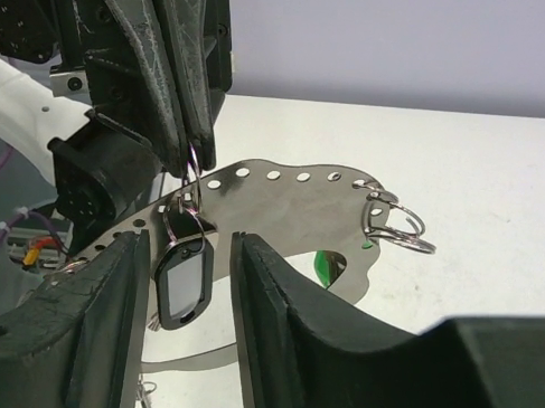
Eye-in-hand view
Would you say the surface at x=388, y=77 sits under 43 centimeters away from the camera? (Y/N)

N

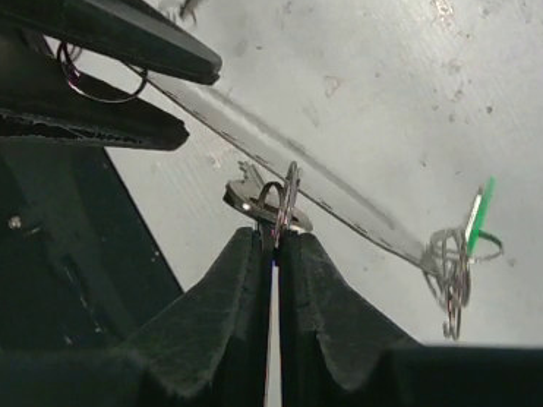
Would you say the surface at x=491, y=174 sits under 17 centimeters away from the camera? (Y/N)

N

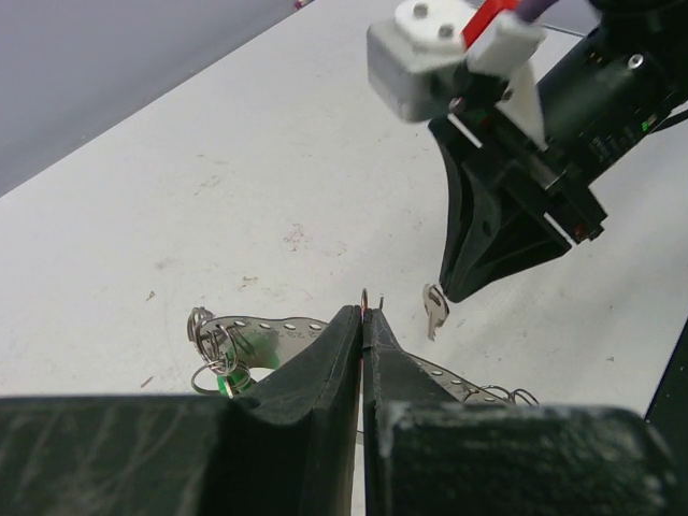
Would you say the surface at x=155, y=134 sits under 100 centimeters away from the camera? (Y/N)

Y

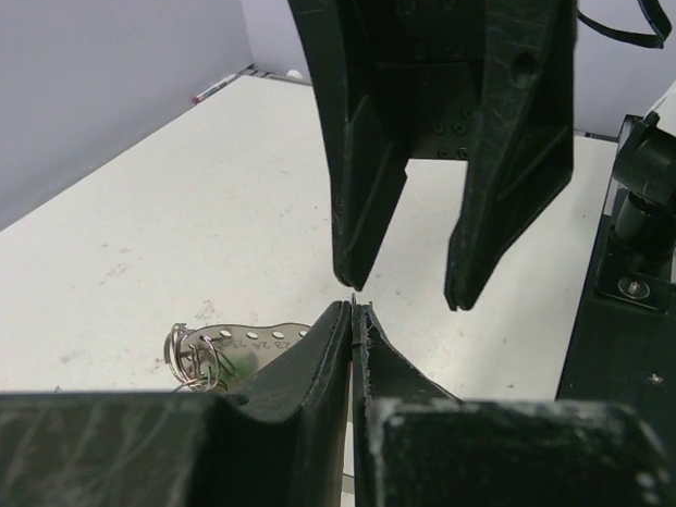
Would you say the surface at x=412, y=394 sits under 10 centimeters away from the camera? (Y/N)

Y

